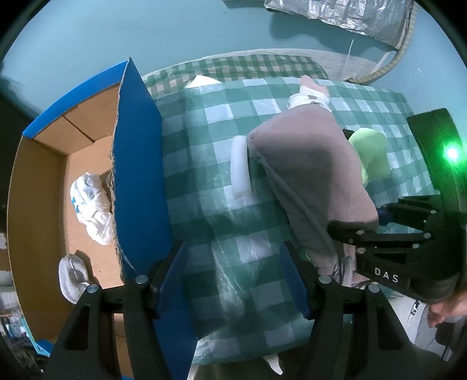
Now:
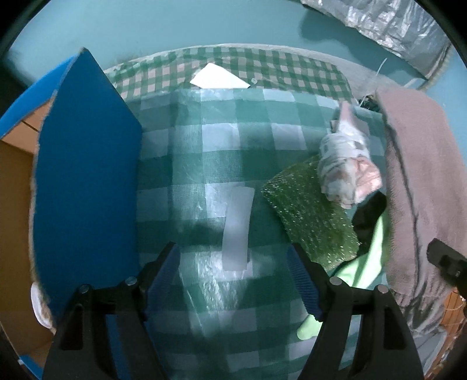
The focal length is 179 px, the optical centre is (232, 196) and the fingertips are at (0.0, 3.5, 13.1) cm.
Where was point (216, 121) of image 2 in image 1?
[213, 104]
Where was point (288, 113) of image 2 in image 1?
[263, 92]
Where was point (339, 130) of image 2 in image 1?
[299, 92]
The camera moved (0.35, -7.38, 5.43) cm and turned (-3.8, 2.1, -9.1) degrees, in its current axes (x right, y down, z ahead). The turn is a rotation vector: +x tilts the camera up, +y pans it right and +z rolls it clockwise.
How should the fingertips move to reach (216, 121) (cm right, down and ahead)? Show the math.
In image 1: (213, 104)
Lens distortion: too large to triangulate
Depth by eye ≈ 16.5 cm
Right of the camera ≈ -1.6 cm
Down from the camera ≈ -7.4 cm
Offset = (right, down, depth) - fingertips = (-1.6, -7.4, 16.5) - (0.0, 3.5, 13.1) = (-1.6, -10.9, 3.4) cm
If I closed now, would that point be between the fingertips? no
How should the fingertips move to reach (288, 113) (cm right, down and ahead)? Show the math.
In image 1: (263, 92)
Lens distortion: too large to triangulate
Depth by eye ≈ 17.2 cm
Right of the camera ≈ 6.0 cm
Down from the camera ≈ -8.9 cm
Offset = (right, down, depth) - fingertips = (6.0, -8.9, 17.2) - (0.0, 3.5, 13.1) = (6.0, -12.4, 4.1) cm
If I closed now, would that point be between the fingertips? no
